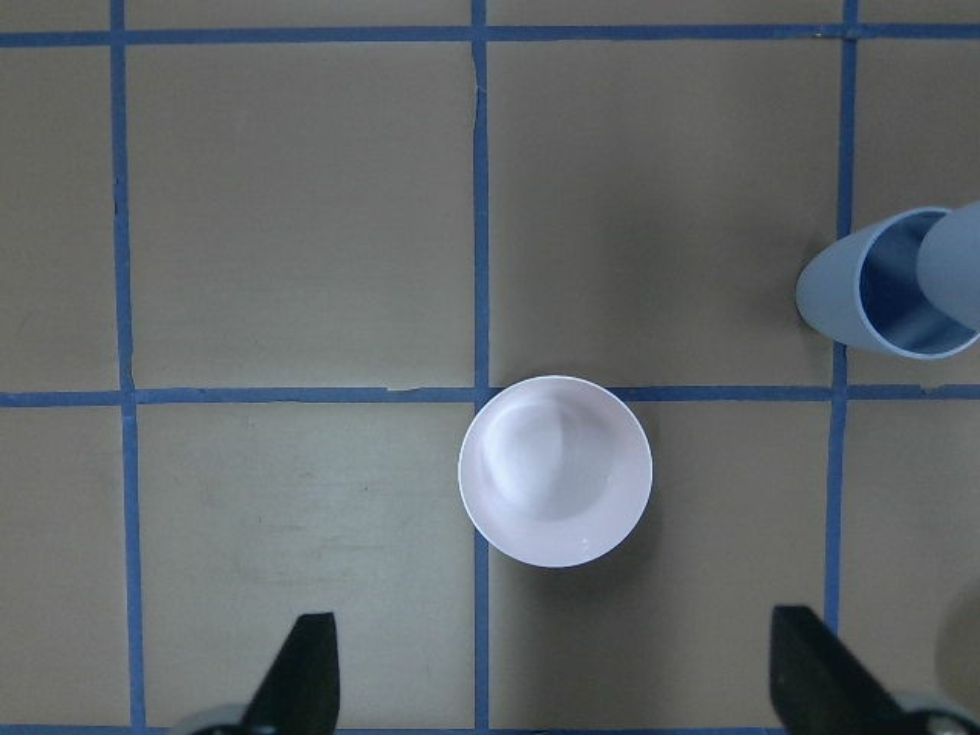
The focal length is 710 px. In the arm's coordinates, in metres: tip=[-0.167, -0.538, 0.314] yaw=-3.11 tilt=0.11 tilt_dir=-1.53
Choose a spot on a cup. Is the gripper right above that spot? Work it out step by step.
Cup: at (947, 267)
Where the gripper would land: (517, 453)
Offset right in the picture ~ 0.204 m
Offset up in the picture ~ 0.102 m
Picture right, in the arm's axes = (cos(yaw), sin(yaw)) = (cos(-3.11), sin(-3.11)) = (-1.000, -0.032)
Picture up, in the arm's axes = (-sin(yaw), cos(yaw)) = (0.032, -1.000)
Move = offset right * picture right + offset up * picture up = 0.204 * (-1.000, -0.032) + 0.102 * (0.032, -1.000) = (-0.201, -0.109) m
Goal = tip + move = (-0.167, -0.538) + (-0.201, -0.109) = (-0.368, -0.647) m
Length of the move = sqrt((-0.201)**2 + (-0.109)**2) = 0.229 m
Lined up (within 0.02 m)? 0.229 >= 0.02, so no
